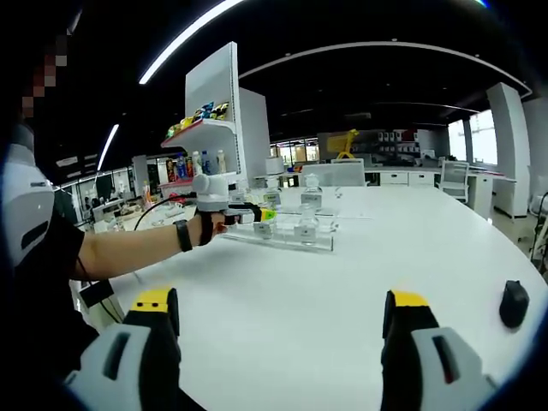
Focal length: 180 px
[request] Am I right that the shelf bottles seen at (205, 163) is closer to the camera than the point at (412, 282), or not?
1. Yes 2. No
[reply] 2.
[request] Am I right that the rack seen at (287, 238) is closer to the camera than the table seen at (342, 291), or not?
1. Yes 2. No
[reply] 2.
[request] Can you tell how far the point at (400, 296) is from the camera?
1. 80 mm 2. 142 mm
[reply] 1.
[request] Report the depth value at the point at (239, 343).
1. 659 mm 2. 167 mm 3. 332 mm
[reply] 2.
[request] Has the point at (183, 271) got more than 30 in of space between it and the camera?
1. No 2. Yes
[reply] 1.
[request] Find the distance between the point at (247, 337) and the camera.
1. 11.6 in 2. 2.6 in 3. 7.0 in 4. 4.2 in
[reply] 3.
